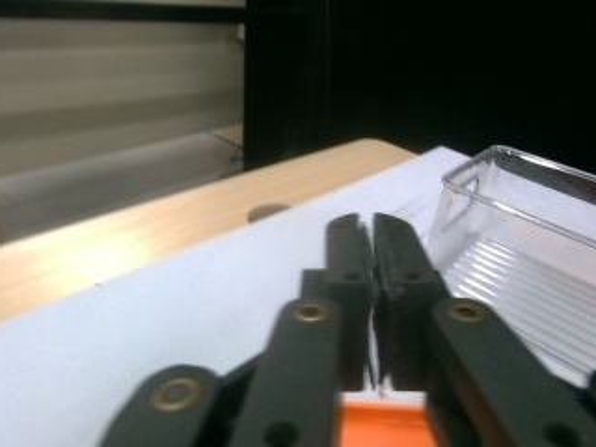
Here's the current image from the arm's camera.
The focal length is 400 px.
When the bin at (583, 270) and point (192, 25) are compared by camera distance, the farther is point (192, 25).
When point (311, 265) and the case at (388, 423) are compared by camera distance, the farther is point (311, 265).
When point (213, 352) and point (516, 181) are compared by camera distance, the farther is point (516, 181).
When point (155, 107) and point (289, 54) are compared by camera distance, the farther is point (155, 107).
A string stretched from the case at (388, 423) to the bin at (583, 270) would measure 5 in.
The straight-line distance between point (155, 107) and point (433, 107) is 36 in.
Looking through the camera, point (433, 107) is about 39 in away.
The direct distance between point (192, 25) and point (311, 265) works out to 53 in.
